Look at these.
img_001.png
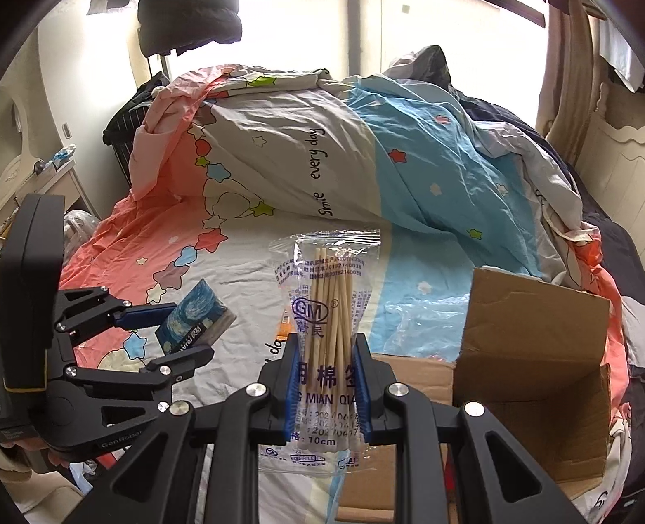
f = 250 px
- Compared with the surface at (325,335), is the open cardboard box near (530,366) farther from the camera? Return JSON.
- {"result": true}
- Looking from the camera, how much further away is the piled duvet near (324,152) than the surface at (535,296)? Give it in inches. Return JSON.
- {"result_in": 11.6}
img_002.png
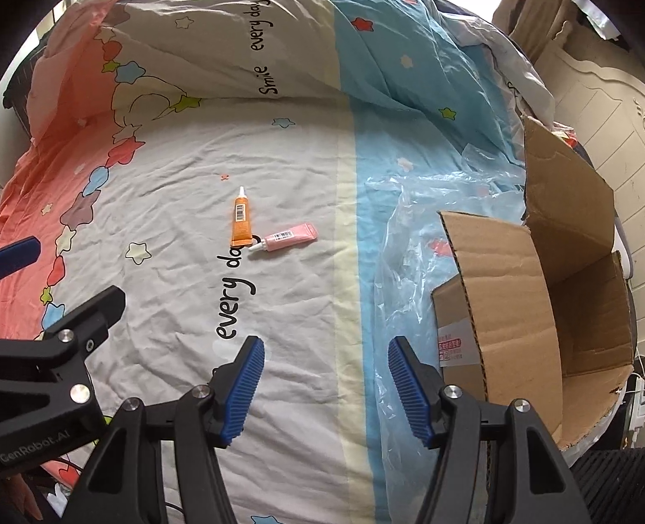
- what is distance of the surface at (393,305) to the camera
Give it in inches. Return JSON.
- {"result_in": 9.9}
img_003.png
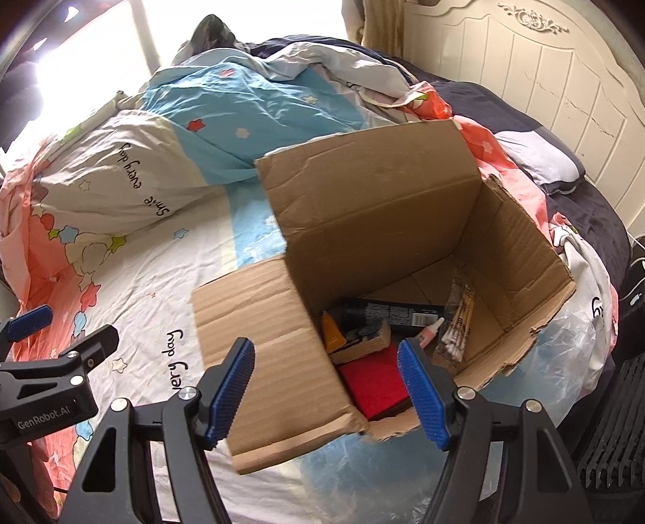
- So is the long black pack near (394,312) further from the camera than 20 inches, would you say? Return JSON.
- {"result": false}
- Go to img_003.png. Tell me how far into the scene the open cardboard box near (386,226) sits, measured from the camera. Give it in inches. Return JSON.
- {"result_in": 9.6}
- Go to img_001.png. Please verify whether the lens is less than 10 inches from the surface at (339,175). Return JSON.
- {"result": false}
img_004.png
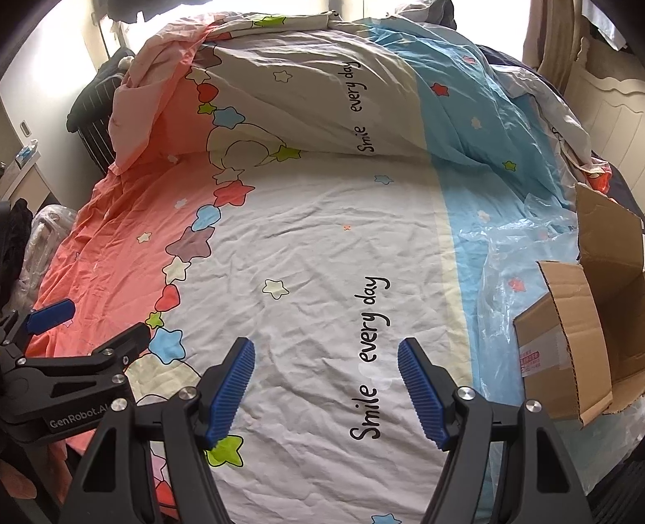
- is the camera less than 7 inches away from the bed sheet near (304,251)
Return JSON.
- {"result": false}
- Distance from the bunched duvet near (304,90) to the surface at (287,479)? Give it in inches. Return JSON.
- {"result_in": 23.3}
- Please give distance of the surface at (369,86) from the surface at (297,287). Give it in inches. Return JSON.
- {"result_in": 14.9}
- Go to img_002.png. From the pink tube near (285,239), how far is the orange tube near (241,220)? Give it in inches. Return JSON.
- {"result_in": 2.2}
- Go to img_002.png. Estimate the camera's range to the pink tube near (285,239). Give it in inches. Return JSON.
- {"result_in": 10.4}
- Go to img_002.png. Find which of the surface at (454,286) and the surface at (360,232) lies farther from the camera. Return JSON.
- {"result": "surface at (360,232)"}
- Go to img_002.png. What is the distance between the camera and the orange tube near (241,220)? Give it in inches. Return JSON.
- {"result_in": 10.5}
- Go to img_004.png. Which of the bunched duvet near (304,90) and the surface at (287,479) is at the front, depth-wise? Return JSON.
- {"result": "surface at (287,479)"}
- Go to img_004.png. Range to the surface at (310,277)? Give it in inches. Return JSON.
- {"result_in": 13.4}
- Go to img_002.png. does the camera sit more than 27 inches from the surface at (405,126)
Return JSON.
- {"result": false}
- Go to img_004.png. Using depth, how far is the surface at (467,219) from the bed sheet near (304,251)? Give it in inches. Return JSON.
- {"result_in": 11.2}
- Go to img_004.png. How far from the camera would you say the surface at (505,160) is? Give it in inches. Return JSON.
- {"result_in": 16.0}
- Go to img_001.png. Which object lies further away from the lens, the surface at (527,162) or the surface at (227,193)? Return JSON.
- {"result": "surface at (227,193)"}
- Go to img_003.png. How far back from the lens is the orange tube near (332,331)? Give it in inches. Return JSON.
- {"result_in": 11.2}
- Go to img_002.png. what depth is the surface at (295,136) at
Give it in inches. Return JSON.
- {"result_in": 13.6}
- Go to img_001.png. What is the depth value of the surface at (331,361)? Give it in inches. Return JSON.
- {"result_in": 4.1}
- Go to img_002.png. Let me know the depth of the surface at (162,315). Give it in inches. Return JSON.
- {"result_in": 8.6}
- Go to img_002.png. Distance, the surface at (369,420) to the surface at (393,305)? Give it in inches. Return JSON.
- {"result_in": 4.7}
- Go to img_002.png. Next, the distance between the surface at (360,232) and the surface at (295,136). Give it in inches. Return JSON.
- {"result_in": 7.3}
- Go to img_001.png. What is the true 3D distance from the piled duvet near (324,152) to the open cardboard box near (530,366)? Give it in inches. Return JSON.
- {"result_in": 19.4}
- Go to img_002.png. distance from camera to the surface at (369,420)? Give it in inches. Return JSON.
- {"result_in": 8.1}
